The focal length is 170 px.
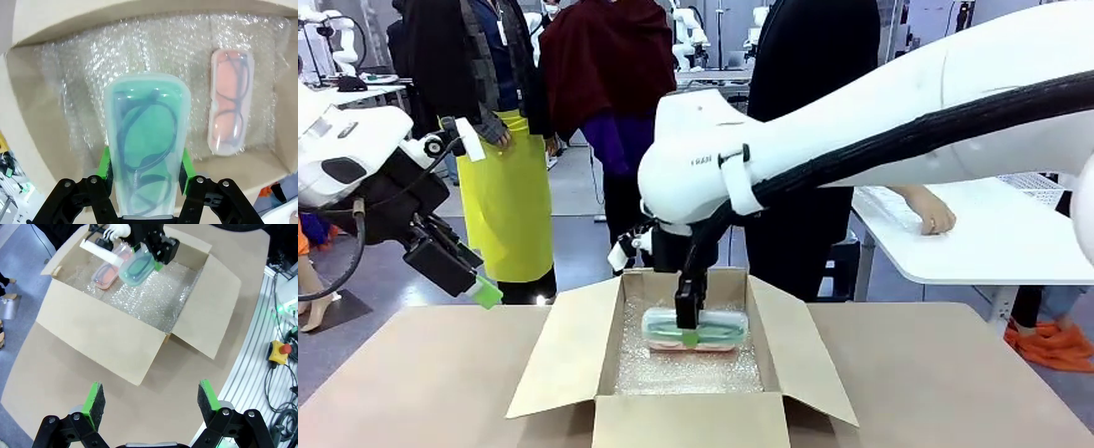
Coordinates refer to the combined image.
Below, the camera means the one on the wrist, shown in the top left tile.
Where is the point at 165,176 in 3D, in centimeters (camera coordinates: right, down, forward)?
(1.3, 5.0, 13.2)

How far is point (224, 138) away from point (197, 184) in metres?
0.18

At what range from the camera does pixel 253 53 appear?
21.2 cm

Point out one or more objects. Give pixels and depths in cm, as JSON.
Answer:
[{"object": "pale pink case", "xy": [230, 100], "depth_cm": 22.2}, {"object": "green case", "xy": [146, 154], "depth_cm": 12.6}]

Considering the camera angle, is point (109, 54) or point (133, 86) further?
point (109, 54)

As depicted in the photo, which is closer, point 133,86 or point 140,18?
point 133,86

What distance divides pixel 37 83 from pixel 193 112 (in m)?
0.22

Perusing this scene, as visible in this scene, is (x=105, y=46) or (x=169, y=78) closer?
(x=169, y=78)

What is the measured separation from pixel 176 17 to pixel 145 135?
161mm

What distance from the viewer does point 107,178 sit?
10.9 centimetres

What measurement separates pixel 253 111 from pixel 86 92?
0.27 meters

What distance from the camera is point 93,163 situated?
0.28 m

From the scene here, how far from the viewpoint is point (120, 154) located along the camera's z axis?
0.13 m

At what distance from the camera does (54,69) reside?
0.653ft

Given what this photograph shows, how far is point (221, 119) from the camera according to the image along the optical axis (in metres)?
0.24

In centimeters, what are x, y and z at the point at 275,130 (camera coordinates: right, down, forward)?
(22.9, 2.9, 24.7)

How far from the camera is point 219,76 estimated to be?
21.2 cm

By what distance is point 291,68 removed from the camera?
0.593 feet
